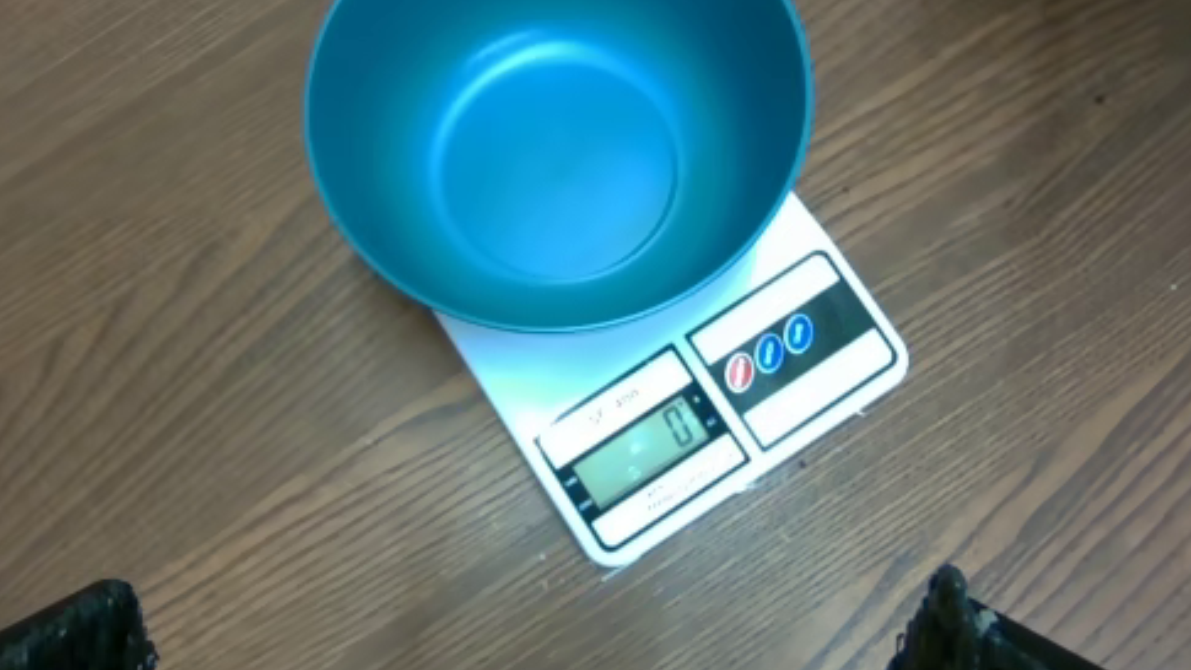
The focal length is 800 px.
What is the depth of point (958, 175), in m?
0.35
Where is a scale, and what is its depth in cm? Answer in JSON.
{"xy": [735, 393], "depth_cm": 31.8}
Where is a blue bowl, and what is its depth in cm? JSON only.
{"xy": [561, 111], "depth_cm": 33.2}
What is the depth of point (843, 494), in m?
0.32
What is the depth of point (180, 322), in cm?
36.2
